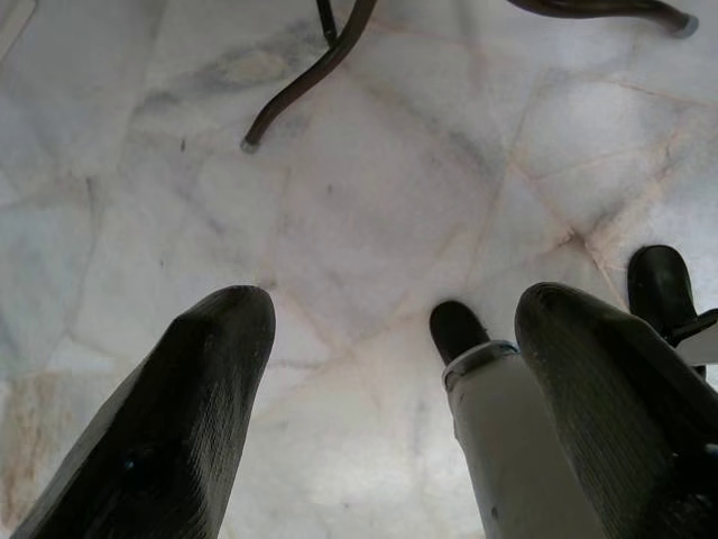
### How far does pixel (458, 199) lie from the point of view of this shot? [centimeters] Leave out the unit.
65.1

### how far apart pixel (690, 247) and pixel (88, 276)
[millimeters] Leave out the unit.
938

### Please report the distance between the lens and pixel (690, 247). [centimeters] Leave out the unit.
59.4

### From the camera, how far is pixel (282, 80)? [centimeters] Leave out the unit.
71.1

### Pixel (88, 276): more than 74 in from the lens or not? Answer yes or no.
No

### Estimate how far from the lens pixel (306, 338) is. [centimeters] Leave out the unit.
69.0

